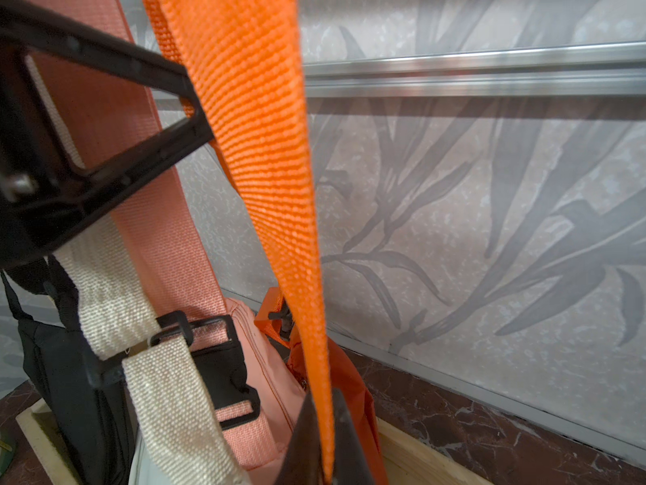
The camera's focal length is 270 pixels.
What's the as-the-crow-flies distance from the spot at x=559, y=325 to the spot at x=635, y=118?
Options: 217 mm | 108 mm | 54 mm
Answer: 217 mm
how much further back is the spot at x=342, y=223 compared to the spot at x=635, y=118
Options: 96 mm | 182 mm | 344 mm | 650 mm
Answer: 182 mm
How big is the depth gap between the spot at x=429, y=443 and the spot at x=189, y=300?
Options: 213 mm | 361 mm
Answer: 213 mm
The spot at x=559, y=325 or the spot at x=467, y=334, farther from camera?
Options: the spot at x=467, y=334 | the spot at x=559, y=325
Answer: the spot at x=467, y=334
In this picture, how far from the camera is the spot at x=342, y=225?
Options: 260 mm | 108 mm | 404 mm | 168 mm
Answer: 404 mm
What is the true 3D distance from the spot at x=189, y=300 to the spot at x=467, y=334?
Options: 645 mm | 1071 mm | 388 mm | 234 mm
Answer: 388 mm
